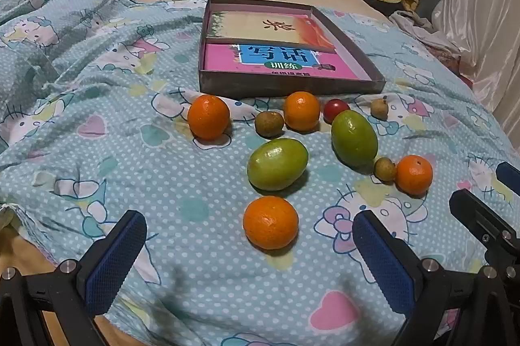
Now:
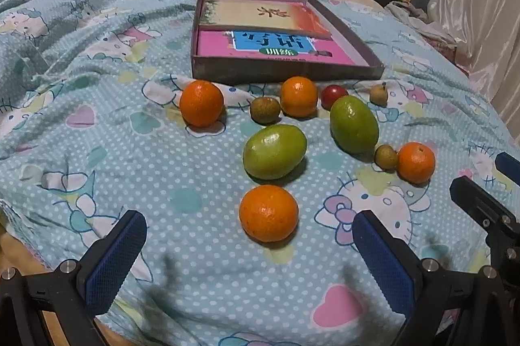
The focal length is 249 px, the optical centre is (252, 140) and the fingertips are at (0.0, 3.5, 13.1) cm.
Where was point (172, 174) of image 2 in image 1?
[181, 185]
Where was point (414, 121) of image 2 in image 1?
[413, 134]
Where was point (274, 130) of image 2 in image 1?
[277, 144]
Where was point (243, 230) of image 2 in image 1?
[246, 238]
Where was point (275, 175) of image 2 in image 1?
[278, 187]
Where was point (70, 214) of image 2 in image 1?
[83, 220]
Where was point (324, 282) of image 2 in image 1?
[321, 288]
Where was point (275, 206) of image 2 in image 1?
[277, 216]
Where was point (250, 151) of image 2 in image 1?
[254, 163]
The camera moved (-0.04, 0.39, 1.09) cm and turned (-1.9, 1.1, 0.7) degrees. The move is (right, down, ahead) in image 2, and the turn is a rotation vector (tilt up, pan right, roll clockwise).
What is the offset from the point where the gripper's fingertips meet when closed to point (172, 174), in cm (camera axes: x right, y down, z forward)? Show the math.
Match in image 1: (181, 185)
Lens distortion: small
Corrected for the turn = (181, 185) rotated by (1.9, -1.1, -0.7) degrees = (177, 178)
Parallax in x = 177 - 172 = 5 px, too small to triangulate
Depth ~ 16.3 cm
Right of the camera ~ -5.4 cm
Down from the camera ~ 2.3 cm
From the fingertips = (right, down, depth) - fingertips = (-5.4, 2.3, 16.3) - (0.0, 3.5, 13.1) = (-5.4, -1.2, 3.2) cm
Between the fingers? no
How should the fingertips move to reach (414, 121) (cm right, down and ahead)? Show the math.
Match in image 1: (413, 134)
Lens distortion: too large to triangulate
Depth ~ 23.6 cm
Right of the camera ~ 18.2 cm
Down from the camera ~ -2.2 cm
From the fingertips = (right, down, depth) - fingertips = (18.2, -2.2, 23.6) - (0.0, 3.5, 13.1) = (18.2, -5.7, 10.5) cm
Between the fingers? no
